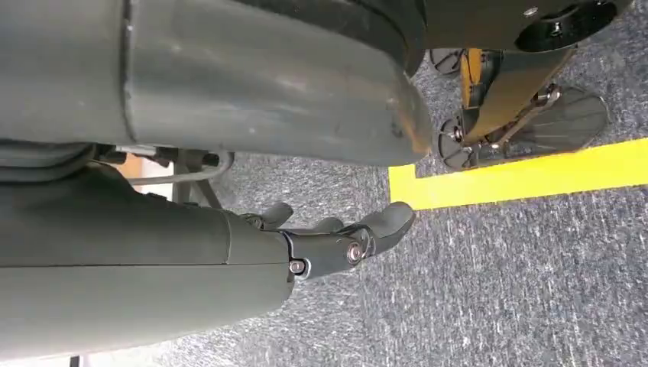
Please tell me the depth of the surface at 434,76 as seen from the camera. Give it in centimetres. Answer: 68.0cm
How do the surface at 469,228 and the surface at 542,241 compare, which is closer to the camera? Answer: The surface at 542,241
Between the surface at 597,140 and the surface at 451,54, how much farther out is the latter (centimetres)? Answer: 15.5cm
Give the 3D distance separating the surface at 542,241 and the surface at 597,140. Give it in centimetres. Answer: 17.0cm
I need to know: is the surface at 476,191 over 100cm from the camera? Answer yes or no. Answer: No
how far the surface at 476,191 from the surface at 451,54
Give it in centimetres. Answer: 27.1cm
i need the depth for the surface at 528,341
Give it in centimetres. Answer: 52.3cm
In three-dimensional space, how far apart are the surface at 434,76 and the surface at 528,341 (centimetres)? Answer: 51.0cm
